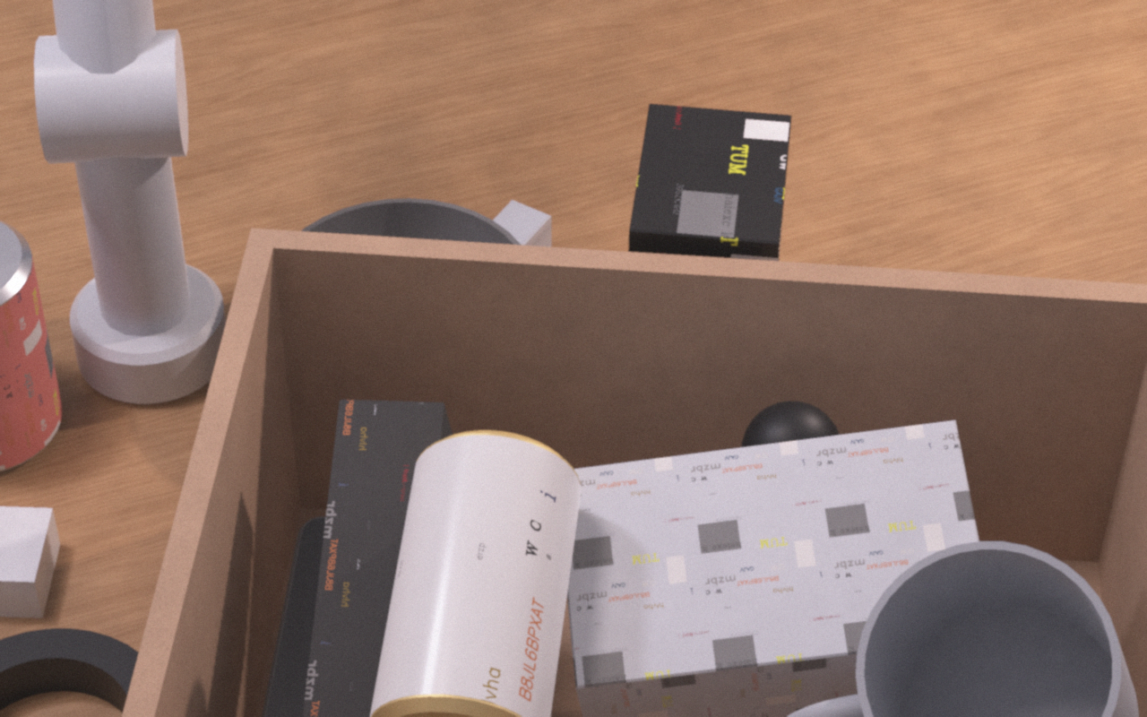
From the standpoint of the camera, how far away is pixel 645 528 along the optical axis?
3.256ft

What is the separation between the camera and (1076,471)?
3.698 feet

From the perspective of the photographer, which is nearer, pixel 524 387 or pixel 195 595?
pixel 195 595

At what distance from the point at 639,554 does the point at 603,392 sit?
145mm

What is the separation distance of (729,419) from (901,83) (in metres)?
0.373

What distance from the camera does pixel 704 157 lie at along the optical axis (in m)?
1.109

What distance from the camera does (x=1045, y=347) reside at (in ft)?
3.524

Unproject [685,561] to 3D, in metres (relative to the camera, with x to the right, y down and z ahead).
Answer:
(0.044, 0.080, 0.983)

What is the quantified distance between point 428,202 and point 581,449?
0.191 metres

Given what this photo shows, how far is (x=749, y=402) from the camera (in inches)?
43.85

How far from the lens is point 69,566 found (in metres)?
1.167

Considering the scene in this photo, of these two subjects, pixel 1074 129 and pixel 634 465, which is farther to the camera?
pixel 1074 129

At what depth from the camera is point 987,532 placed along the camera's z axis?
116.1 centimetres

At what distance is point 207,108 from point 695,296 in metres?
0.437

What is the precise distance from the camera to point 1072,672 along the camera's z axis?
931mm

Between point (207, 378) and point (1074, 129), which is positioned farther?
point (1074, 129)

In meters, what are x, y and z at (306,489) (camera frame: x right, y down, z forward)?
(-0.126, 0.062, 1.181)
